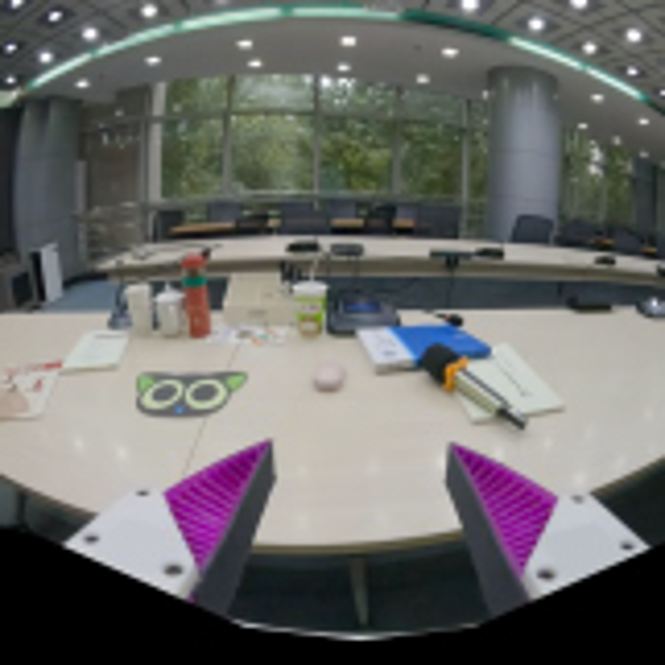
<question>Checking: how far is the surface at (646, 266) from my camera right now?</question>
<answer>~2.32 metres</answer>
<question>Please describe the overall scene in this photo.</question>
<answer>The photo shows a large meeting room with pale tables, chairs, many ceiling lights and tall windows with trees outside. Various items, including papers and containers, are spread over the nearest table. Two gripper fingers with purple ridged inner surfaces are visible in the foreground.</answer>
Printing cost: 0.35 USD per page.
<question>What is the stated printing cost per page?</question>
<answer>The stated printing cost is 0.35 USD per page.</answer>
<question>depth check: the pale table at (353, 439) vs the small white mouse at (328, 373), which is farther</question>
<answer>The small white mouse</answer>
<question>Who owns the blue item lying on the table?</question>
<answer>The photo does not show who owns the blue item, so I cannot tell.</answer>
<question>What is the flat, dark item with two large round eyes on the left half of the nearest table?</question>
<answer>It is a flat mat or pad shaped like a cat's face.</answer>
